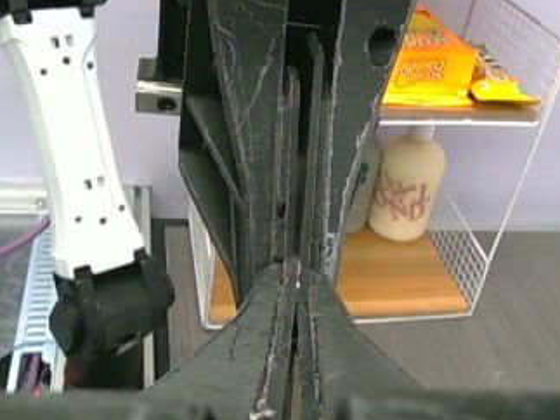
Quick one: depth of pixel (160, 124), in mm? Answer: Roughly 811mm.
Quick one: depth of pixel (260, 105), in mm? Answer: Roughly 160mm.
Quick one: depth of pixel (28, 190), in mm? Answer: Roughly 816mm.
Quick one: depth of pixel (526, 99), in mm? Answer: Roughly 601mm.
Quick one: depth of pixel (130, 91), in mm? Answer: Roughly 780mm.
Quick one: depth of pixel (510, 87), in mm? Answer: Roughly 610mm.
